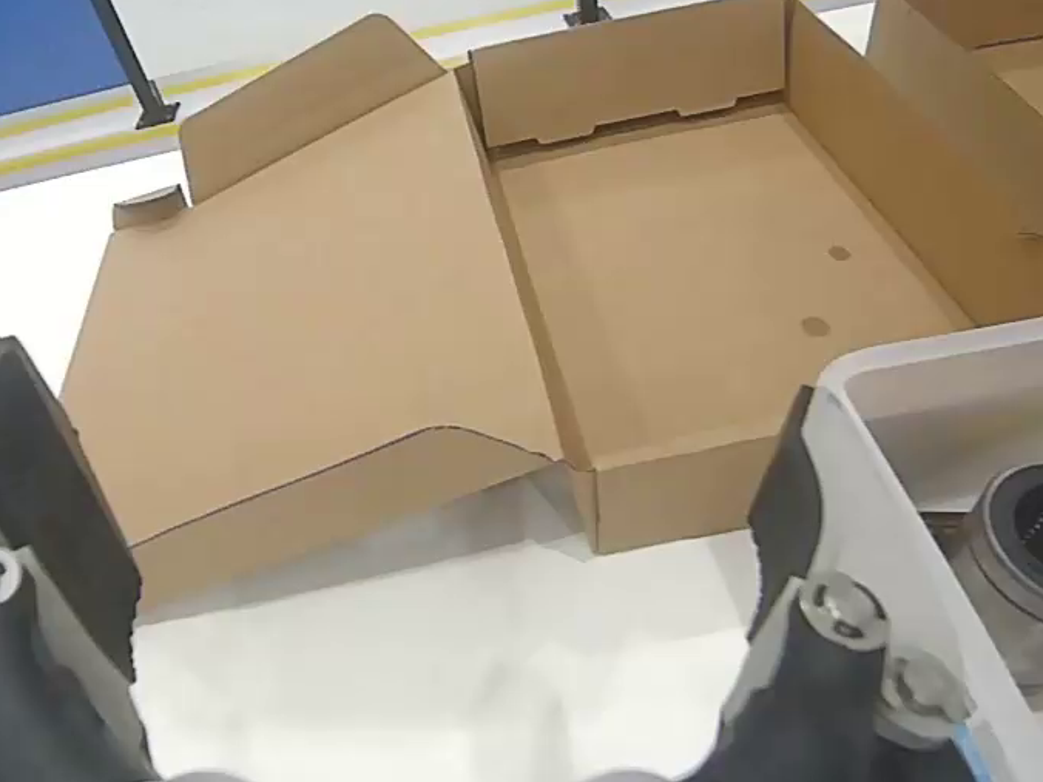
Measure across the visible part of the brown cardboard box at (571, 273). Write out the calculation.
Real span ≈ 49.5 cm
Opposite edges: (83, 331), (1025, 221)
Span in the image = √((1025 - 83)² + (331 - 221)²) = 948 px
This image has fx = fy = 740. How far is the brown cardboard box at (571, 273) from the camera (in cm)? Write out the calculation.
Distance from the camera = focal length · real span / span in the image = 740 · 49.5 / 948 = 38.6 cm
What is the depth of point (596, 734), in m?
0.260
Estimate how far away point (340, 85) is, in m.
0.479
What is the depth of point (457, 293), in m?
0.337
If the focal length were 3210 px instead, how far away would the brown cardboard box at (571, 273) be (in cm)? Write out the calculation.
Distance from the camera = focal length · real span / span in the image = 3210 · 49.5 / 948 = 167.6 cm
